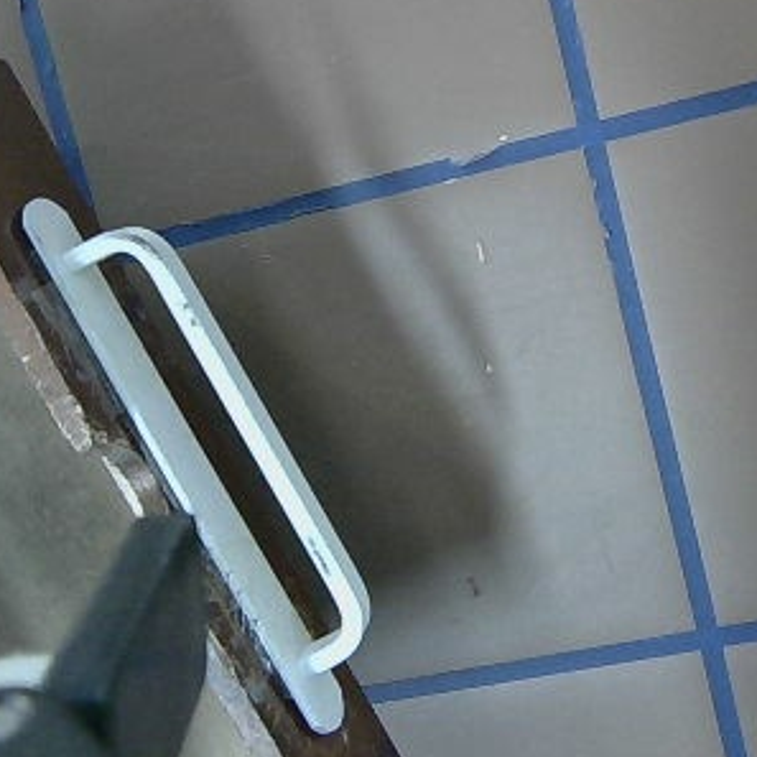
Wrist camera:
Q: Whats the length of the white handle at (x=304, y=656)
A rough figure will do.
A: approximately 16 centimetres
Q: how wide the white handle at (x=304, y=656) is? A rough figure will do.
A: approximately 4 centimetres
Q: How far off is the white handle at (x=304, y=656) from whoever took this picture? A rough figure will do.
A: approximately 40 centimetres
